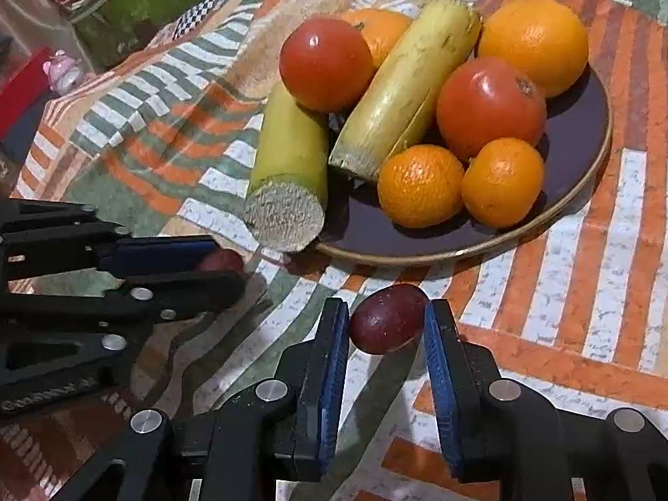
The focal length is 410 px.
Suppose the image is rotated 180 degrees. Which of the red tomato at 325,62 or the small orange at 418,185 would end up nearer the bottom edge?

the red tomato

Picture a shutter sliding down over the image from the top. Which gets covered first: the red tomato at 325,62 or the small orange at 418,185?

the red tomato

